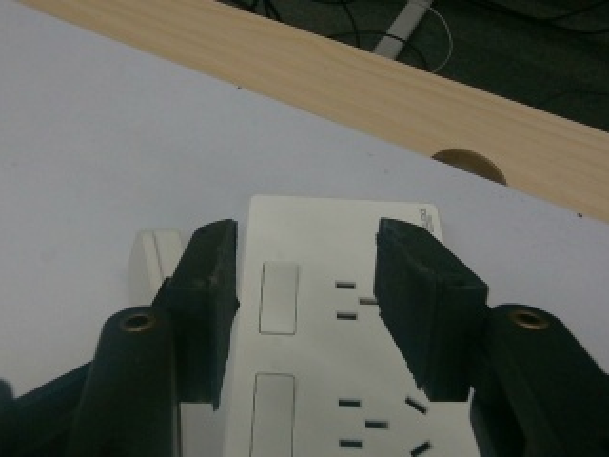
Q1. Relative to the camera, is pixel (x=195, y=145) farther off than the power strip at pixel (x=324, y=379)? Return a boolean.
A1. True

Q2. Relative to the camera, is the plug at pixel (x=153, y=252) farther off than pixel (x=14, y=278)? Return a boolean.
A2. False

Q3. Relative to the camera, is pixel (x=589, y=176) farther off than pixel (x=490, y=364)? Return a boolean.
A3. True

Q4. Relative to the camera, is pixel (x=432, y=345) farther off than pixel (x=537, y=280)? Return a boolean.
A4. False

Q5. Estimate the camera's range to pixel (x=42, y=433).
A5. Around 5.7 centimetres

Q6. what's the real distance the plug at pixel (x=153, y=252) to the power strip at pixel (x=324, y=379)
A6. Around 7.9 centimetres

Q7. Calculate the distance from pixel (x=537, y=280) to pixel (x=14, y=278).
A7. Around 24.4 centimetres

